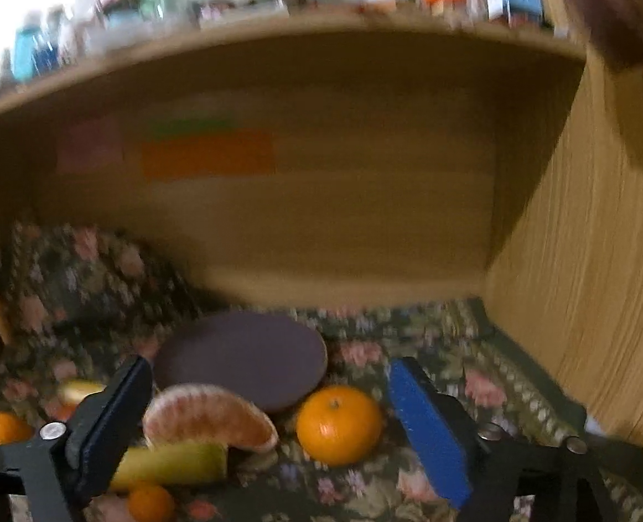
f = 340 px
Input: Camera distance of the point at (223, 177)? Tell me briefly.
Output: 459 millimeters.
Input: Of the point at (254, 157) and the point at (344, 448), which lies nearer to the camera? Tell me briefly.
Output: That would be the point at (344, 448).
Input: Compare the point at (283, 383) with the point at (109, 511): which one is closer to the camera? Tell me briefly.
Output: It's the point at (109, 511).
